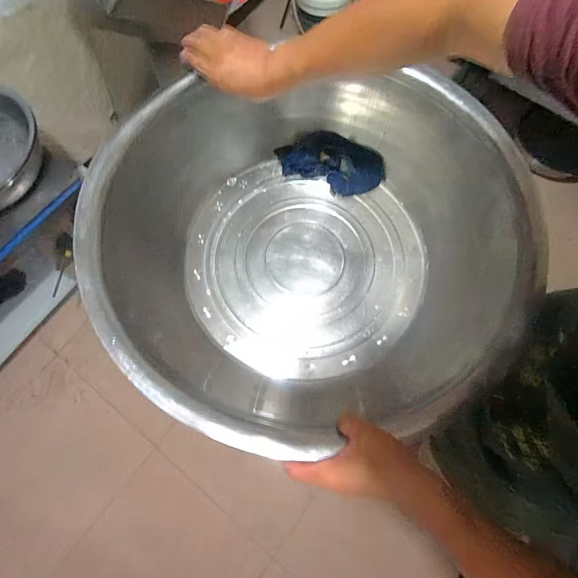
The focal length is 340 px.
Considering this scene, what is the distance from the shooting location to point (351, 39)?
1.274 ft

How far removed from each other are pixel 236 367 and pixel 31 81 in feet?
5.016

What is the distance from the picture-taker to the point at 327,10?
147.7 centimetres

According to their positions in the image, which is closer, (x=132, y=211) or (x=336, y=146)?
(x=132, y=211)

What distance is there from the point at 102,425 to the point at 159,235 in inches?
44.35

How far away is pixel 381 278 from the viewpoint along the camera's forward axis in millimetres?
621

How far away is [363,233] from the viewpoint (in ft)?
2.119

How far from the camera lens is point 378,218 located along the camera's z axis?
654 millimetres

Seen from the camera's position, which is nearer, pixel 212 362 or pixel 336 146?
pixel 212 362

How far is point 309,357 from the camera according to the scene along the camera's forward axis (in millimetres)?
576

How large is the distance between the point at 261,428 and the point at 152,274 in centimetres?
34.0

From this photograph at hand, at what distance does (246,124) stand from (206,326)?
0.392 metres

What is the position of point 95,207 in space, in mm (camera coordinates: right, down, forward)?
(-265, -111, 462)

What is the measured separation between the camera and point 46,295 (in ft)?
4.648

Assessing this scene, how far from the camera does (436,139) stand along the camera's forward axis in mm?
585

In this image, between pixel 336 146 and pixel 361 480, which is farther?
pixel 336 146

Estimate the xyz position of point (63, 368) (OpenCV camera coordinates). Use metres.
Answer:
(-0.934, 0.328, 1.396)

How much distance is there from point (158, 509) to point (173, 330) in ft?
3.539

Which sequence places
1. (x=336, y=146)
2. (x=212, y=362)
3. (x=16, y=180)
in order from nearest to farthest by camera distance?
(x=212, y=362), (x=336, y=146), (x=16, y=180)

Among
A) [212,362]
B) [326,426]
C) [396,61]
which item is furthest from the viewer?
[212,362]

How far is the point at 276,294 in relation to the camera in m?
0.614

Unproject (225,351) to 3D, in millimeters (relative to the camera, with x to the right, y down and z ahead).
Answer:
(-107, 104, 566)

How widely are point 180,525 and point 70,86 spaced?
1811mm
